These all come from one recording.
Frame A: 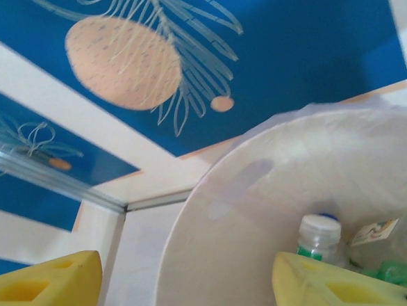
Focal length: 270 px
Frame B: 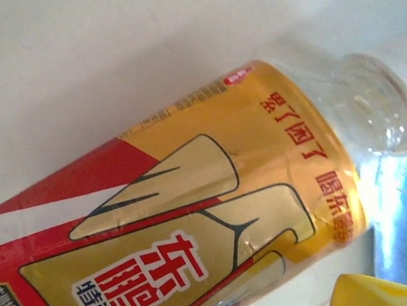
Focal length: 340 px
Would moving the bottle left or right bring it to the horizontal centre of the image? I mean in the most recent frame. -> Right
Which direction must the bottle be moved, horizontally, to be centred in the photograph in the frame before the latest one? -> Left
